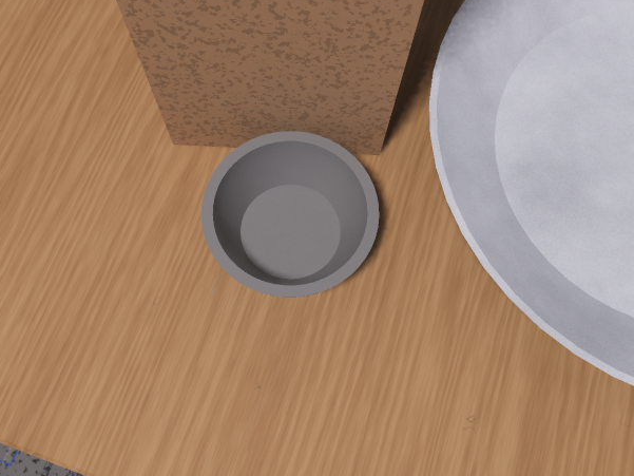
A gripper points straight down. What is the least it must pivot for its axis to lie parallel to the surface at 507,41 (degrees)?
53 degrees
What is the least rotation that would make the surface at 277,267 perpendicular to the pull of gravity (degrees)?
0 degrees
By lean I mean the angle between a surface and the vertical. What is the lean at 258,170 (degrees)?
22 degrees
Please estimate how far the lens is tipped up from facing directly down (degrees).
19 degrees
